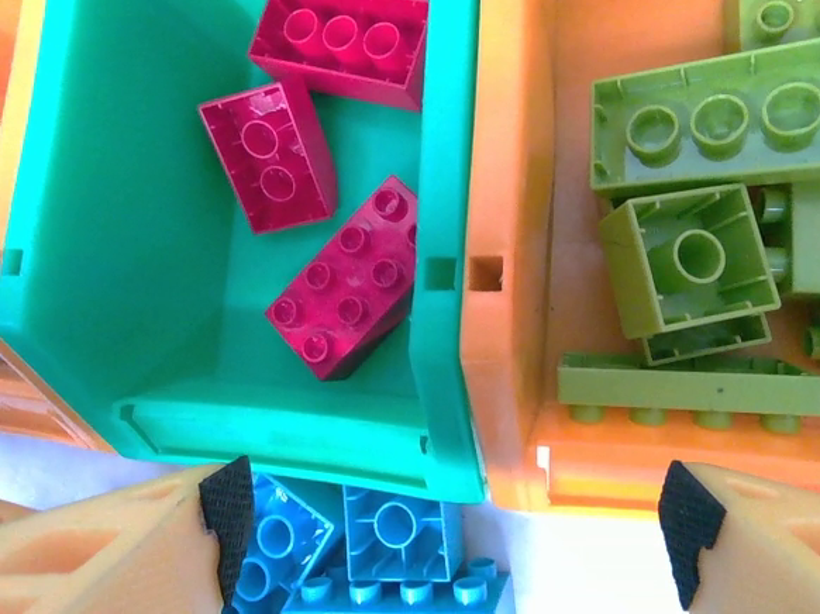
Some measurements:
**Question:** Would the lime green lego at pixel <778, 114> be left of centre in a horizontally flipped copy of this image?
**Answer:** yes

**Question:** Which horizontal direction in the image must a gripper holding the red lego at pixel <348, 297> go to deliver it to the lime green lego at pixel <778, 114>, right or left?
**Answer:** right

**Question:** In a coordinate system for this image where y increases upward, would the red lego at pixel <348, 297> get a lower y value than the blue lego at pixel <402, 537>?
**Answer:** no

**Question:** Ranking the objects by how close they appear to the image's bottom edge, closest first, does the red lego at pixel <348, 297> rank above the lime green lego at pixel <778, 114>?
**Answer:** yes

